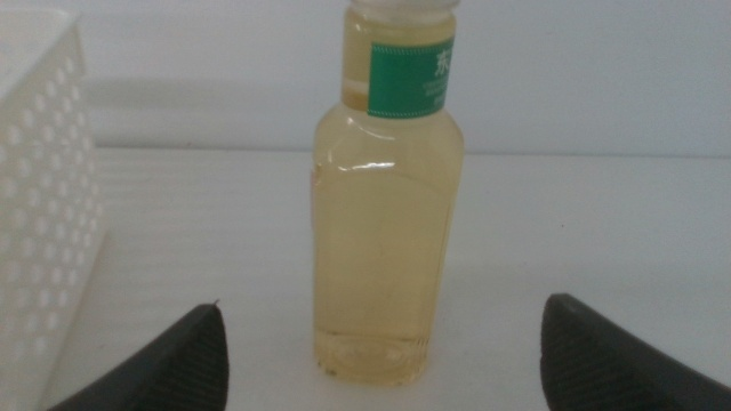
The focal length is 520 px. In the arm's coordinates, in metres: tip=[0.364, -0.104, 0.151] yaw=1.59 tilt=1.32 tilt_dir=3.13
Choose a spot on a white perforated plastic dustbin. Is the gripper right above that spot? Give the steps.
White perforated plastic dustbin: at (51, 211)
Where the gripper would land: below the image
Error right in the image: about -0.148 m
Error up in the image: about 0.124 m
Image right, in the arm's axes = (cos(yaw), sin(yaw)) = (cos(1.59), sin(1.59)) = (-0.019, 1.000)
Image up, in the arm's axes = (-sin(yaw), cos(yaw)) = (-1.000, -0.019)
Move = error right * image right + error up * image up = -0.148 * (-0.019, 1.000) + 0.124 * (-1.000, -0.019) = (-0.121, -0.150) m
Target = tip + move = (0.364, -0.104) + (-0.121, -0.150) = (0.243, -0.254) m
Distance to move = sqrt((-0.121)^2 + (-0.150)^2) = 0.193 m
Lined up (within 0.02 m)? 0.193 >= 0.02, so no
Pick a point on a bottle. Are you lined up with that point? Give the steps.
Bottle: at (390, 150)
Where the gripper would land: below the image
Error right in the image: about 0.004 m
Error up in the image: about 0.077 m
Image right, in the arm's axes = (cos(yaw), sin(yaw)) = (cos(1.59), sin(1.59)) = (-0.019, 1.000)
Image up, in the arm's axes = (-sin(yaw), cos(yaw)) = (-1.000, -0.019)
Move = error right * image right + error up * image up = 0.004 * (-0.019, 1.000) + 0.077 * (-1.000, -0.019) = (-0.077, 0.003) m
Target = tip + move = (0.364, -0.104) + (-0.077, 0.003) = (0.287, -0.101) m
Distance to move = sqrt((-0.077)^2 + 0.003^2) = 0.077 m
Lined up (within 0.02 m)? 0.077 >= 0.02, so no
